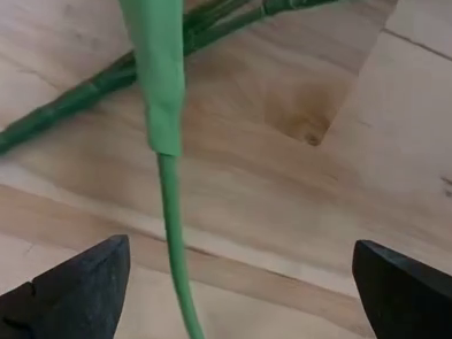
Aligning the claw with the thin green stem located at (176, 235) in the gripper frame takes 2 cm to the left and 0 cm up.
